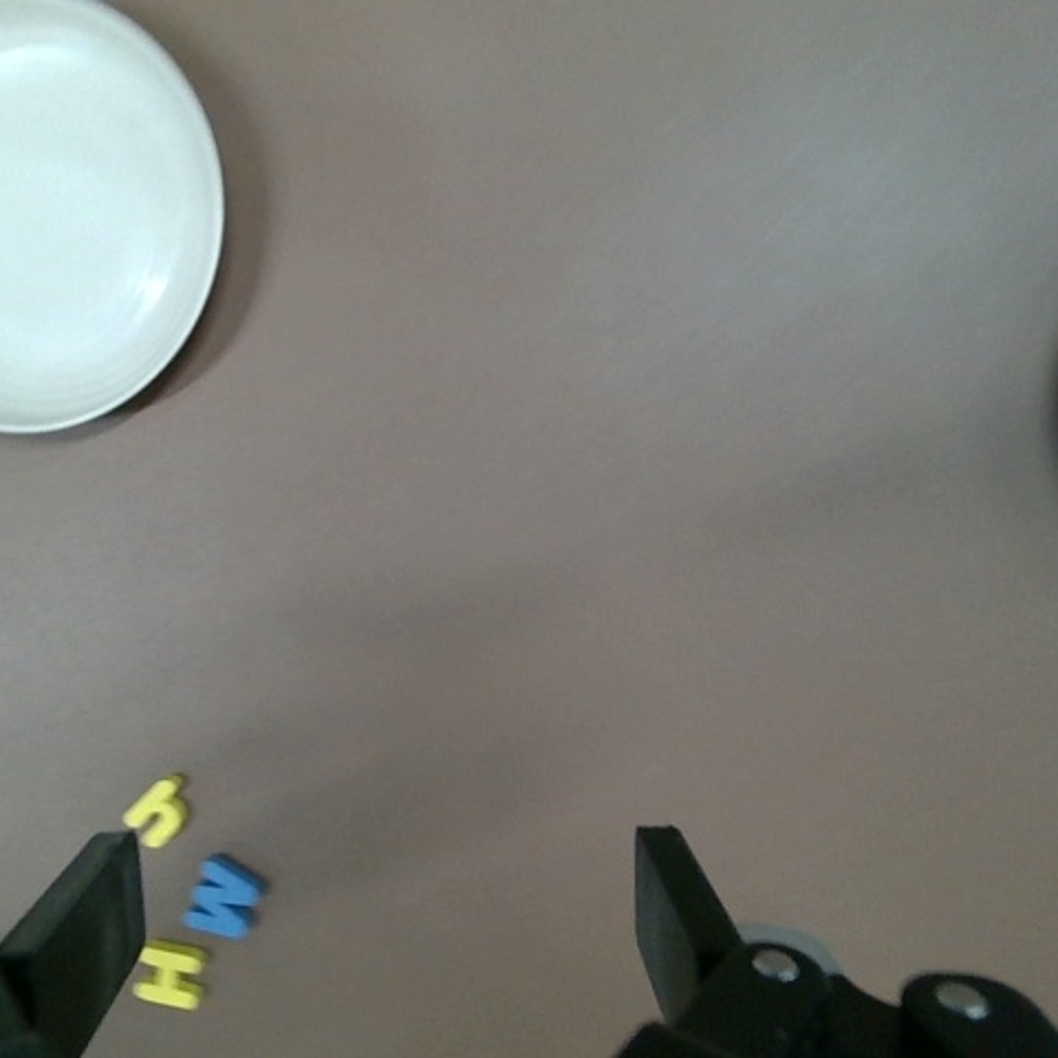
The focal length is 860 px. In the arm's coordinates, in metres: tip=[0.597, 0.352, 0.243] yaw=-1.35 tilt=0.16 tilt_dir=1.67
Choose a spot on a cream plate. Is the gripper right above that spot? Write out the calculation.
Cream plate: pixel (23, 203)
Spot straight below the gripper: (498, 608)
Error right in the picture: about -0.227 m
Error up in the picture: about 0.195 m
Picture right, in the arm's axes = (cos(yaw), sin(yaw)) = (cos(-1.35), sin(-1.35)) = (0.219, -0.976)
Picture up, in the arm's axes = (-sin(yaw), cos(yaw)) = (0.976, 0.219)
Move = error right * picture right + error up * picture up = -0.227 * (0.219, -0.976) + 0.195 * (0.976, 0.219) = (0.141, 0.264) m
New position = tip + move = (0.597, 0.352) + (0.141, 0.264) = (0.738, 0.616) m
Length of the move = sqrt(0.141^2 + 0.264^2) = 0.299 m
Lined up (within 0.02 m)? 0.299 >= 0.02, so no
